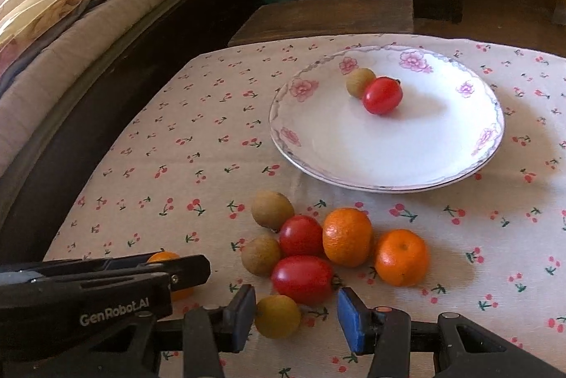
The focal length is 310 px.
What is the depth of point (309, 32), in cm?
37.2
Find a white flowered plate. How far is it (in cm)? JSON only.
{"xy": [416, 166], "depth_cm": 20.9}
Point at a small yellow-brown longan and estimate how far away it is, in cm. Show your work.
Pixel: (277, 316)
Endpoints: (274, 339), (282, 295)
Apparent size = √((282 − 274)² + (339 − 295)²) = 45 px
Actual size ≈ 2.1 cm
Distance from the camera = focal length × actual size / apparent size = 310 × 2.1 / 45 = 14.5 cm
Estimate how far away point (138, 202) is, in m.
0.262
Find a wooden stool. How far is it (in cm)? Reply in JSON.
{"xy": [325, 19], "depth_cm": 38.4}
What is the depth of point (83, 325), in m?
0.084
